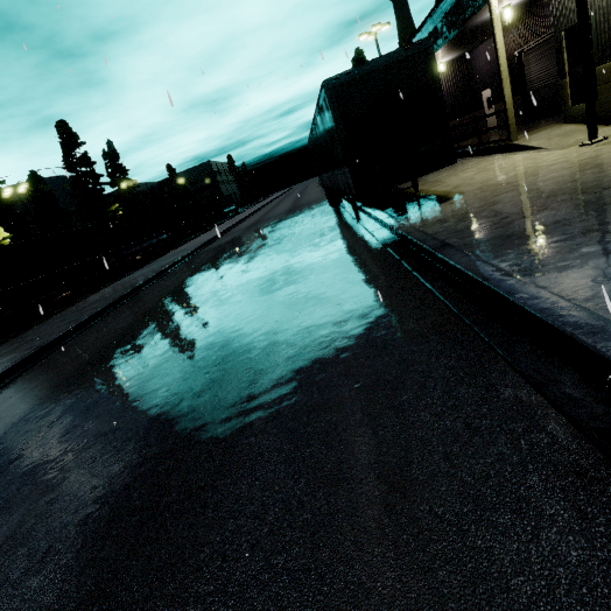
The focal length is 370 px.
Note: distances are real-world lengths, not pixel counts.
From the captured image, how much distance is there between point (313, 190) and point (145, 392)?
5290 centimetres

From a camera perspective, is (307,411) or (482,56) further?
(482,56)

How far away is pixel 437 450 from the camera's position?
2.68 meters

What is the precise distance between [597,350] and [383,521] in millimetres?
1944

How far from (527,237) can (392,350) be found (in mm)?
2776

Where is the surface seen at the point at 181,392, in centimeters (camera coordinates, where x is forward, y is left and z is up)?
(537, 180, -127)

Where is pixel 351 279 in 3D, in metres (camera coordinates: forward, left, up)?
(7.46, -0.92, 0.50)

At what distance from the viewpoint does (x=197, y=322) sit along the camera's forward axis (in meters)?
8.77

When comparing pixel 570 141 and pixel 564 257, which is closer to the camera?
pixel 564 257

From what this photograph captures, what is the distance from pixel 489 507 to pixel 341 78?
9.48 metres

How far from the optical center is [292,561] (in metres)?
2.29

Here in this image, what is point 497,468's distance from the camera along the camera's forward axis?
7.78 feet

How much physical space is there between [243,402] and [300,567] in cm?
234

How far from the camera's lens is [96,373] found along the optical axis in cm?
790

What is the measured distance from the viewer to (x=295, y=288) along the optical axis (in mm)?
8359

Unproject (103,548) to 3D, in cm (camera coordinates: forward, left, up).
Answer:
(300, 167, -201)

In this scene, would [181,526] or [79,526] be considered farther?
[79,526]

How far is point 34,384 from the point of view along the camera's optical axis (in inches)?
356

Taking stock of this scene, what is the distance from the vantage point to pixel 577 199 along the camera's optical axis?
19.7ft

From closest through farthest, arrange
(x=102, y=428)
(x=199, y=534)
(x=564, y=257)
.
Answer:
(x=199, y=534), (x=564, y=257), (x=102, y=428)

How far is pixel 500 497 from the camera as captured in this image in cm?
218

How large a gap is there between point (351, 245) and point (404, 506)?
339 inches

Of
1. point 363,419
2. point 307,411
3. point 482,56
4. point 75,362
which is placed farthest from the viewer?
point 482,56
